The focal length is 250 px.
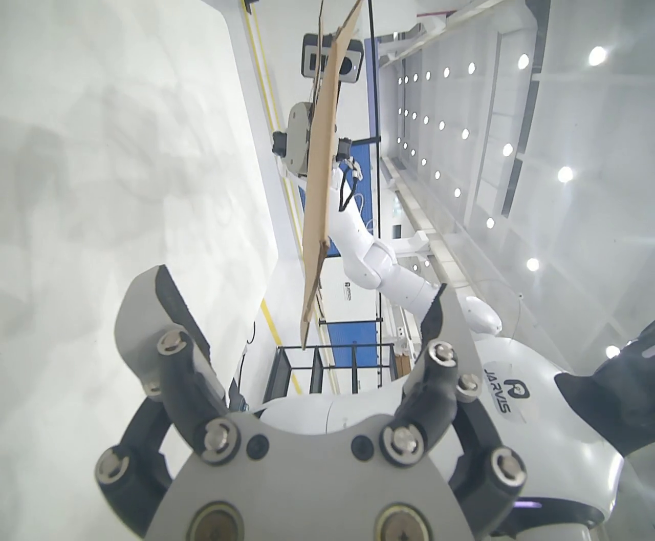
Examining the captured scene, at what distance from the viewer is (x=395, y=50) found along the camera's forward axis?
520.2 cm

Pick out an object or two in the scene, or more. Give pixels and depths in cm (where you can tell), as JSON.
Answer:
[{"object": "carton", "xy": [323, 179]}, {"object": "worktop", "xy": [102, 153], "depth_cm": 22.4}]

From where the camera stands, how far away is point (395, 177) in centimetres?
646.7

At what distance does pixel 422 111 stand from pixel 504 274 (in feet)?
14.77

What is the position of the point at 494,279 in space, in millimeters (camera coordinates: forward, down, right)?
(4606, 95, 3494)

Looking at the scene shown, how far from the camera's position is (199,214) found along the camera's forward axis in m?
0.38

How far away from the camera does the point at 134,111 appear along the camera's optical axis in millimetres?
262

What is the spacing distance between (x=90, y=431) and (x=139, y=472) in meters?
0.22

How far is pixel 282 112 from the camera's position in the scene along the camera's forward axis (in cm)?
268.2

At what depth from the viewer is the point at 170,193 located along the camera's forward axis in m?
0.32

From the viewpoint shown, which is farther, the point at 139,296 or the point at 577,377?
the point at 577,377

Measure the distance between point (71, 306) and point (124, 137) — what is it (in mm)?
182

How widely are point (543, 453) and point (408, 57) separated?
794.1 cm

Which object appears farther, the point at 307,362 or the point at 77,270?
the point at 307,362

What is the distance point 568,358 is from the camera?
333.0 centimetres

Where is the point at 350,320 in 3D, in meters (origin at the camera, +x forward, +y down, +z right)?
(4.011, 0.750, 0.617)

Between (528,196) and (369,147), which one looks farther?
(528,196)

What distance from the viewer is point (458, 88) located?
475.1 cm
